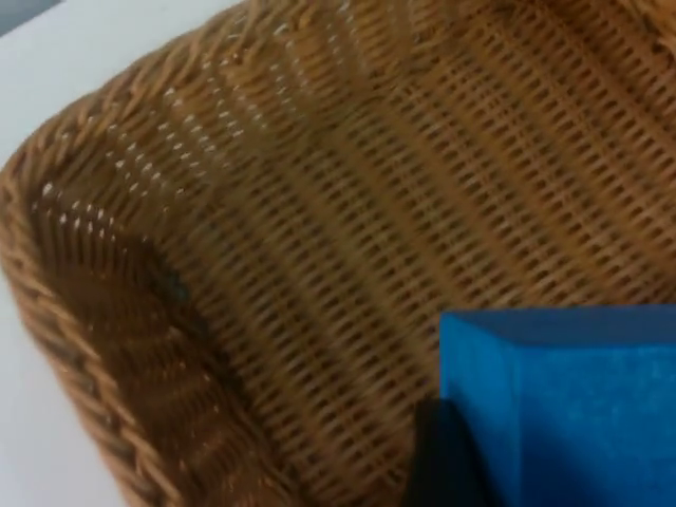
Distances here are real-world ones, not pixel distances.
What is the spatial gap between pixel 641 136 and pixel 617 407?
211 millimetres

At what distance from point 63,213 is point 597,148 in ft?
0.67

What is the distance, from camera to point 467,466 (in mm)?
89

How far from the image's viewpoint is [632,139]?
26.4cm

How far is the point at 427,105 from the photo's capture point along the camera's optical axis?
0.27 meters

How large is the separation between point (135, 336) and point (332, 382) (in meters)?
0.07

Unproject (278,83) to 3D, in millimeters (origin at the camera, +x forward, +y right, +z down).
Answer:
(242, -24, -68)

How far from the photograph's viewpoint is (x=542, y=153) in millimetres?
265

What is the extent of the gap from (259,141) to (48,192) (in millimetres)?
81

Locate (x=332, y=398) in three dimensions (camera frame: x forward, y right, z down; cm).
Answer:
(24.0, -0.4, 4.9)

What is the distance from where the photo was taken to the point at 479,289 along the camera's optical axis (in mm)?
250

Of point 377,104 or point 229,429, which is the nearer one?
point 229,429

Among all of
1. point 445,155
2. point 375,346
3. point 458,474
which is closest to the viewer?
point 458,474

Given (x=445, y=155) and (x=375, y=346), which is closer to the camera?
(x=375, y=346)

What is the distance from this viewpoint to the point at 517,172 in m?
0.26

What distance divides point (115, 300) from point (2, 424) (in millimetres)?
79

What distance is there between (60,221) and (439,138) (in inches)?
5.80

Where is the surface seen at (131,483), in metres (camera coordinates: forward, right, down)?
(0.184, -0.059, 0.062)

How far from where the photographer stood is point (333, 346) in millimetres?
246

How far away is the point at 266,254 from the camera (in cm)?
25.6

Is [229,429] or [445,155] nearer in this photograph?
[229,429]

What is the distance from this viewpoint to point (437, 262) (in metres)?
0.25

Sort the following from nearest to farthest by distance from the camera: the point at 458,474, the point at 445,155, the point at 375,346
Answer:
1. the point at 458,474
2. the point at 375,346
3. the point at 445,155
